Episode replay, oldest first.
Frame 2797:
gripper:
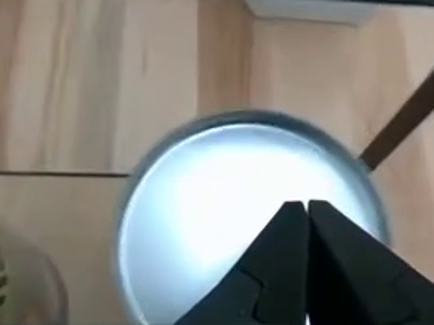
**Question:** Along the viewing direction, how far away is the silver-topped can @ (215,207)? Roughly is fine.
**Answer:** 13 centimetres.

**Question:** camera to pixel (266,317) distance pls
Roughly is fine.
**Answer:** The depth is 6 centimetres.

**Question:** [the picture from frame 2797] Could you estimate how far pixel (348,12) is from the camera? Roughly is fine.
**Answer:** Estimated at 31 centimetres.

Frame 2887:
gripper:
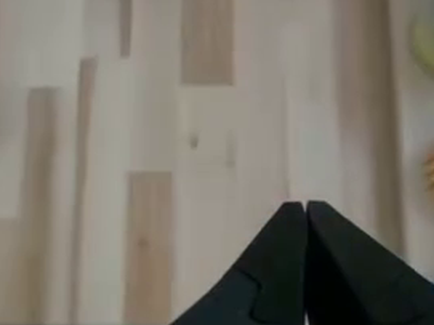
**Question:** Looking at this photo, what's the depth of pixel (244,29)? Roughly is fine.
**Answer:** Approximately 45 centimetres.

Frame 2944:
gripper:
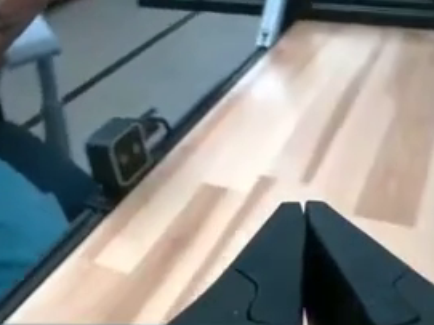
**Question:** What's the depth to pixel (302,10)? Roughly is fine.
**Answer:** Approximately 77 centimetres.

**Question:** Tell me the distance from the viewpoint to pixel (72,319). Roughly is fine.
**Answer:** Roughly 36 centimetres from the viewpoint.

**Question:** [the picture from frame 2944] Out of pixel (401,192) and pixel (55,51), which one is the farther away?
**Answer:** Pixel (55,51) is further.

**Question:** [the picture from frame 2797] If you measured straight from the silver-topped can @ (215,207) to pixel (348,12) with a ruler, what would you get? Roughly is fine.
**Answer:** ~22 centimetres

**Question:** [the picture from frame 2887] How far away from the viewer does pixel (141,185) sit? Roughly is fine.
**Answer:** I'd estimate 44 centimetres.

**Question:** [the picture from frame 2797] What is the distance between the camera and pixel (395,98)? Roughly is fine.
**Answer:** 31 centimetres, roughly.

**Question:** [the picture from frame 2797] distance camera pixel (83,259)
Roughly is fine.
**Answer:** 26 centimetres, roughly.

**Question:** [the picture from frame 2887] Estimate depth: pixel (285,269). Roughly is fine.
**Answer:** About 8 centimetres from the camera.

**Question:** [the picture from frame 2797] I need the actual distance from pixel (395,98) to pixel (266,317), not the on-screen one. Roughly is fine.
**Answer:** The distance is about 27 centimetres.

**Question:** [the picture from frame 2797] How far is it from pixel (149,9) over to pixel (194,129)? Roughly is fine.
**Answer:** Around 20 centimetres, point to point.

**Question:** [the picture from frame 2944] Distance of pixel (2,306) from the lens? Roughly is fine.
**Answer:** Close to 37 centimetres.

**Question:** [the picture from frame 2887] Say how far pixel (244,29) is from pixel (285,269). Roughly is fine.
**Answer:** Just about 40 centimetres.

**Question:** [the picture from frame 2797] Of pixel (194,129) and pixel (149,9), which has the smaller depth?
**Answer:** It's pixel (194,129).

